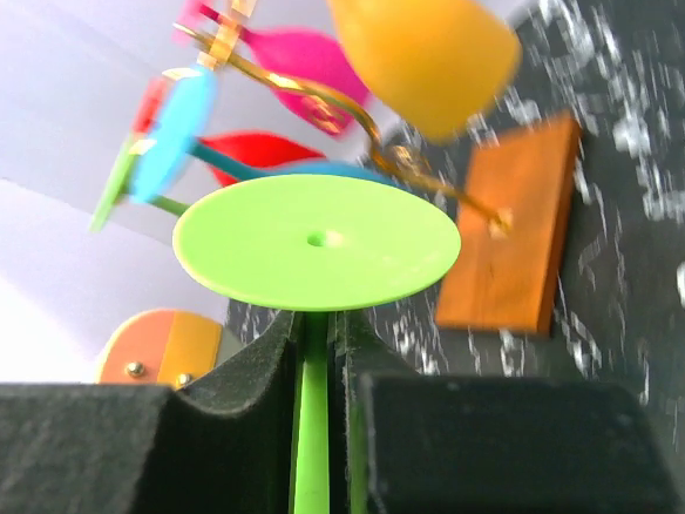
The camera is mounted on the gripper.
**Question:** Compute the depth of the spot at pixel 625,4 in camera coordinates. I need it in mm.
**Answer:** It's roughly 426 millimetres from the lens.

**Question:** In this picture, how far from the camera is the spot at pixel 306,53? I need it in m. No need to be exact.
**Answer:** 0.40 metres from the camera.

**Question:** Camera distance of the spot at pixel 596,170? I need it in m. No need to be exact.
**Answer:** Looks like 0.39 metres.

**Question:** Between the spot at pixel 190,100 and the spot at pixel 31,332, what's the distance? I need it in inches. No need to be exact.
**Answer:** I'd say 32 inches.

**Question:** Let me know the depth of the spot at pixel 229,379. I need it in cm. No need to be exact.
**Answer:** It's roughly 8 centimetres from the lens.

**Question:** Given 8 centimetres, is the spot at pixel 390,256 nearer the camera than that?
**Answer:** No

